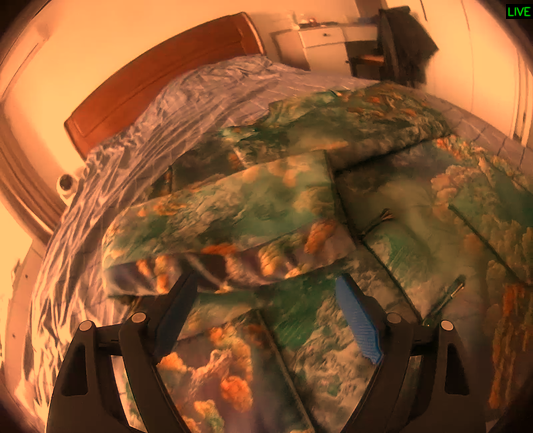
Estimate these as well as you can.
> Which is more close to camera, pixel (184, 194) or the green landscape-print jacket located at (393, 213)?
That's the green landscape-print jacket located at (393, 213).
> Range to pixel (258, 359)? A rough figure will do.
Around 120 millimeters.
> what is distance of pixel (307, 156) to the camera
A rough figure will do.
213 millimeters from the camera.
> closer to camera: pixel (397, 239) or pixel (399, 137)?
Pixel (397, 239).
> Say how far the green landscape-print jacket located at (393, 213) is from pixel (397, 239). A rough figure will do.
It comes to 31 millimeters.
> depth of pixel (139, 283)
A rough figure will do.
Looks like 154 millimeters.
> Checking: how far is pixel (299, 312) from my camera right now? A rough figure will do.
135 millimeters.
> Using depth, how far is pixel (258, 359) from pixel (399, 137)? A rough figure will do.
About 291 millimeters.
